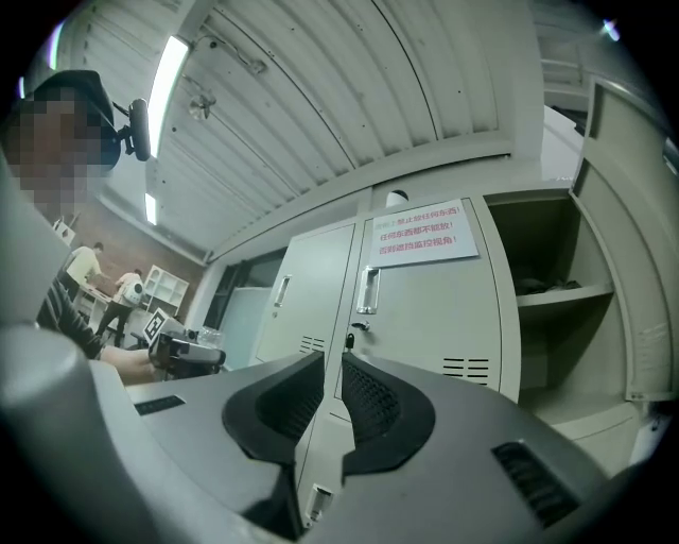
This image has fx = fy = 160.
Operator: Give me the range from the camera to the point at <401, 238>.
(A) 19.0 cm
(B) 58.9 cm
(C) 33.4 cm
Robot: (C)
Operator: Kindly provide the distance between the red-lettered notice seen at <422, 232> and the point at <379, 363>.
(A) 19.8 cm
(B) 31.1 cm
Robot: (B)
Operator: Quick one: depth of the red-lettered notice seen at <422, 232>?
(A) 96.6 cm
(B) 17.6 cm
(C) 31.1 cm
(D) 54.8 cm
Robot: (C)
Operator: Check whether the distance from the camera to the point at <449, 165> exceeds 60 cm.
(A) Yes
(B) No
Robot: (A)
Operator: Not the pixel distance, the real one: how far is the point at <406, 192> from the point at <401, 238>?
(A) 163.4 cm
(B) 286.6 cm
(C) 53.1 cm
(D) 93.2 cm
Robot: (D)
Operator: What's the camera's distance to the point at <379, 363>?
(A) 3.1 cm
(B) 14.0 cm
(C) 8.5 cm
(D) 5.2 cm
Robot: (C)
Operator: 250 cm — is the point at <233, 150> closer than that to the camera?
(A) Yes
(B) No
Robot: (A)
